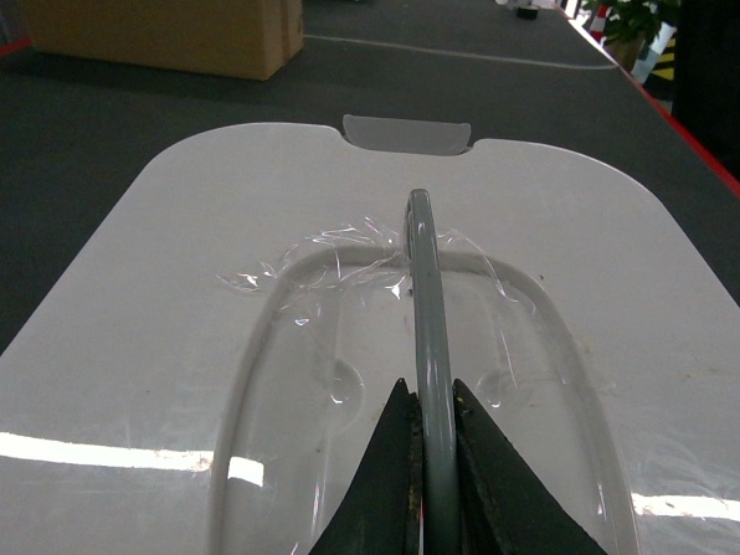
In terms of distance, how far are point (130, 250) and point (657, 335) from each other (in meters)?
0.177

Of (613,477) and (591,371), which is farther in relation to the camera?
(591,371)

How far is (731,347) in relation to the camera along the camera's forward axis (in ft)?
0.505

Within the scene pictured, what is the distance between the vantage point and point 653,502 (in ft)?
0.372

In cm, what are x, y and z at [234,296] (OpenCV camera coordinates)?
(-4.3, 0.6, 16.0)

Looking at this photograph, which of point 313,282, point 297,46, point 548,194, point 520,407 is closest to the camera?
point 520,407

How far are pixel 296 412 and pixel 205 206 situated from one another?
9.7cm

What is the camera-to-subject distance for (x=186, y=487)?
0.371 feet

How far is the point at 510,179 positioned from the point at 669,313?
88 millimetres

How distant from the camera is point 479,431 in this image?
80mm

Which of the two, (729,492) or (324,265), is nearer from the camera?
(729,492)

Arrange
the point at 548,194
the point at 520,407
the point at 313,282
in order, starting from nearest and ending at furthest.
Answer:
the point at 520,407 < the point at 313,282 < the point at 548,194

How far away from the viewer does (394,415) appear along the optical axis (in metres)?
0.086

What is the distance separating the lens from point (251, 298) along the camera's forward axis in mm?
160

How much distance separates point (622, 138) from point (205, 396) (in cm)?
92.9

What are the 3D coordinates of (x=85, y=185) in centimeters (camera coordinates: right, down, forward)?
(-34.5, -11.1, 61.5)

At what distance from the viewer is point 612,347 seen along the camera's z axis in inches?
5.98

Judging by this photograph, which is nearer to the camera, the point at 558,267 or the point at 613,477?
the point at 613,477

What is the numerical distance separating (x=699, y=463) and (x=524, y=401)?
0.147 feet

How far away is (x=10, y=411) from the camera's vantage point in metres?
0.126

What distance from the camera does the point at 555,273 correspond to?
0.177m

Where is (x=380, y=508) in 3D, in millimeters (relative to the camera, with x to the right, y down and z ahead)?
(1, 31, 66)

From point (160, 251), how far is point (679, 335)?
0.573ft
